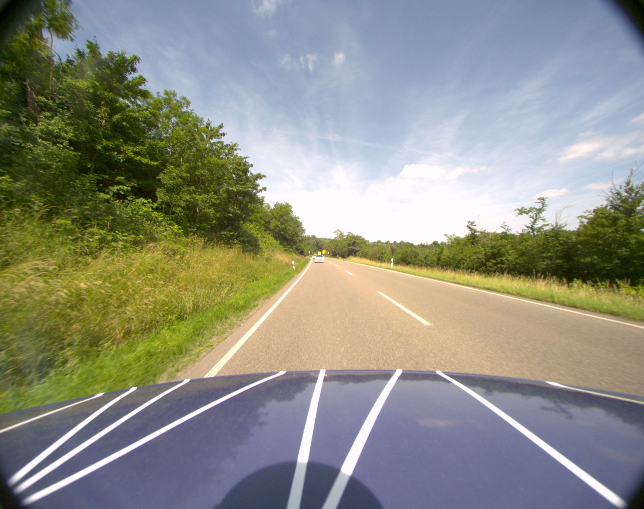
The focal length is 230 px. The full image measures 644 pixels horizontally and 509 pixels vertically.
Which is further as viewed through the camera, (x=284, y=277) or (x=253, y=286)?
(x=284, y=277)

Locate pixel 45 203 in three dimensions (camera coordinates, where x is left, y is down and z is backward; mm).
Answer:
(7169, -1366, -5829)

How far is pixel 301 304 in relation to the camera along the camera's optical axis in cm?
768

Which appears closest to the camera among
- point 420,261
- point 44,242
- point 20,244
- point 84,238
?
point 20,244

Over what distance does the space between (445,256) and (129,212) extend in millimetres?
36509

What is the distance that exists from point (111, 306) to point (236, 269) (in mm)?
7540

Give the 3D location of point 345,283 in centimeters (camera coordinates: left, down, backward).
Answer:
(-127, 151, -1293)

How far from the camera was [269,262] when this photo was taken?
71.8 feet

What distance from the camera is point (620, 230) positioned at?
560 inches

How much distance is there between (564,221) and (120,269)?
26172mm

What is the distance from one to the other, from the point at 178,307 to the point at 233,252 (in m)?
9.22

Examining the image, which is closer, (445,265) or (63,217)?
(63,217)

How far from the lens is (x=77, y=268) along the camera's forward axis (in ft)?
18.3

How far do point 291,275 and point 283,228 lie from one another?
95.8 ft

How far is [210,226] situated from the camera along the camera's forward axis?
15529mm

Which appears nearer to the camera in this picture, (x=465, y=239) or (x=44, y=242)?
(x=44, y=242)

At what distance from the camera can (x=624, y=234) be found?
1437 cm

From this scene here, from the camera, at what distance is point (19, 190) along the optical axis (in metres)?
5.95

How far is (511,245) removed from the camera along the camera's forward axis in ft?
80.6

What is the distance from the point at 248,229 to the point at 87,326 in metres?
21.1

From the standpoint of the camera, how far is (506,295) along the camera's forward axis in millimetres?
8241

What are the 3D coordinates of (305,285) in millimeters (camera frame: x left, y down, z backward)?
(951, 1548, -12176)

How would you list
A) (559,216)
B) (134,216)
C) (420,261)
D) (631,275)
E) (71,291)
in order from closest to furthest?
(71,291) < (134,216) < (631,275) < (559,216) < (420,261)
